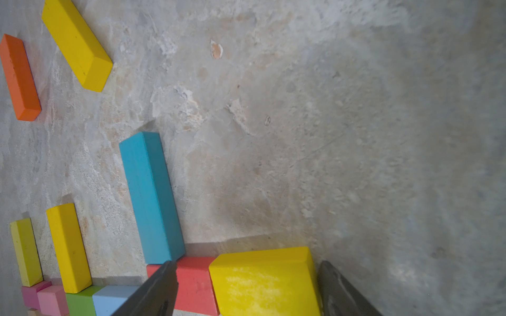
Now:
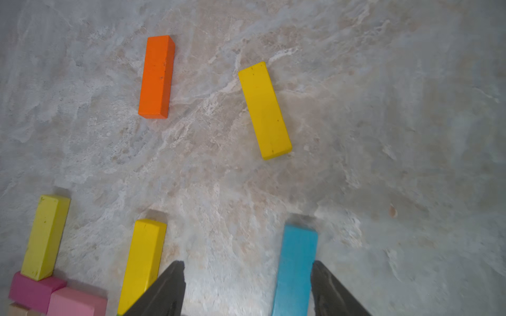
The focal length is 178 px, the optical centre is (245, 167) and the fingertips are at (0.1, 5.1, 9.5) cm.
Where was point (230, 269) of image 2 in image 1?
[119, 218]
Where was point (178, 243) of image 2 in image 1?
[85, 215]
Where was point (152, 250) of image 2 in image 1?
[61, 229]
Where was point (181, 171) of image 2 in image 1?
[64, 149]
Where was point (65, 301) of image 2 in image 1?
[43, 295]
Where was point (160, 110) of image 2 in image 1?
[24, 104]
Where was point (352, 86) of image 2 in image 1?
out of view
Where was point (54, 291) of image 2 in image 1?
[39, 291]
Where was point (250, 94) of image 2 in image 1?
[54, 30]
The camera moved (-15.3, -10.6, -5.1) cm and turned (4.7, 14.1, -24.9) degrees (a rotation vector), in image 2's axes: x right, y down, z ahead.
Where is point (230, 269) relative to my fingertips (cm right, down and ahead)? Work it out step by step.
Match in image 1: (119, 218)
Lens distortion: small
With the camera's turn undone = (119, 218) rotated by (-4.7, -14.1, 24.9) degrees = (17, 163)
Disparity in x = 17 - 230 = -213 px
Pixels from centre = 17 - 245 = -228 px
Depth = (focal length * move right - pixels from centre * move ahead) / disparity = (178 * (-15.3) - (-228) * (-5.1)) / (-213) = (-2723.4 - 1162.8) / (-213) = -3886.2 / (-213) = 18.2 cm
Right of the camera ≈ -1.5 cm
Down from the camera ≈ 9.8 cm
From the fingertips = (right, down, depth) - fingertips = (-1.5, 9.8, 18.2) - (0.1, 5.1, 9.5) = (-1.6, 4.7, 8.7) cm
Between the fingers? no
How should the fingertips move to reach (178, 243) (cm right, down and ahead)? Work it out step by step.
Match in image 1: (85, 215)
Lens distortion: small
With the camera's turn undone = (85, 215) rotated by (-4.7, -14.1, 24.9) degrees = (-34, 140)
Disparity in x = -34 - 178 = -212 px
Pixels from centre = -34 - 245 = -279 px
Depth = (focal length * move right - pixels from centre * move ahead) / disparity = (178 * (-15.3) - (-279) * (-5.1)) / (-212) = (-2723.4 - 1422.9) / (-212) = -4146.3 / (-212) = 19.6 cm
Right of the camera ≈ -7.3 cm
Down from the camera ≈ 7.8 cm
From the fingertips = (right, down, depth) - fingertips = (-7.3, 7.8, 19.6) - (0.1, 5.1, 9.5) = (-7.4, 2.7, 10.1) cm
Between the fingers? no
